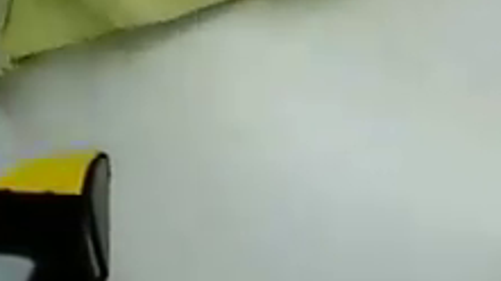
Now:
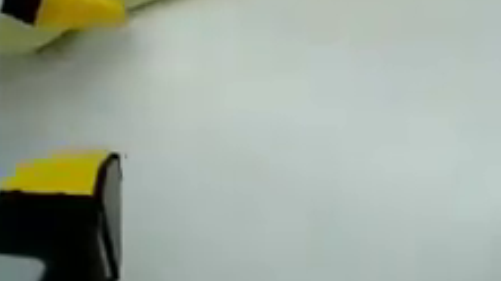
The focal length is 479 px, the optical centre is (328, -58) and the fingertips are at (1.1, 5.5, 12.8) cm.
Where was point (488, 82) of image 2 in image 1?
[477, 86]
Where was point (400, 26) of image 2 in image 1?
[393, 33]
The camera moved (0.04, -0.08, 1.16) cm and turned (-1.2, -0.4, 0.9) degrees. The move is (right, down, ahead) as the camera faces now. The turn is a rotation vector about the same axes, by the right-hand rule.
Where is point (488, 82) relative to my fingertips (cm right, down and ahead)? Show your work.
Match in image 1: (477, 86)
Lens distortion: too large to triangulate
Depth ~ 16.6 cm
Right of the camera ~ 5.9 cm
Down from the camera ~ 5.2 cm
From the fingertips = (right, down, depth) - fingertips = (5.9, 5.2, 16.6) - (1.1, 5.5, 12.8) = (4.8, -0.3, 3.8) cm
Between the fingers? no
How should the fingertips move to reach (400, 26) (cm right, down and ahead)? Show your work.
Match in image 1: (393, 33)
Lens distortion: small
Without the rotation = (393, 33) rotated by (1.2, 0.4, -0.9) degrees = (397, 22)
Parallax in y = 22 - 26 = -4 px, too small to triangulate
Depth ~ 19.9 cm
Right of the camera = (x - centre x) * depth / focal length = (400 - 328) * 19.9 / 479 = 3.0 cm
Down from the camera = (y - centre y) * depth / focal length = (26 - (-58)) * 19.9 / 479 = 3.5 cm
From the fingertips = (right, down, depth) - fingertips = (3.0, 3.5, 19.9) - (1.1, 5.5, 12.8) = (1.9, -2.0, 7.1) cm
Between the fingers? no
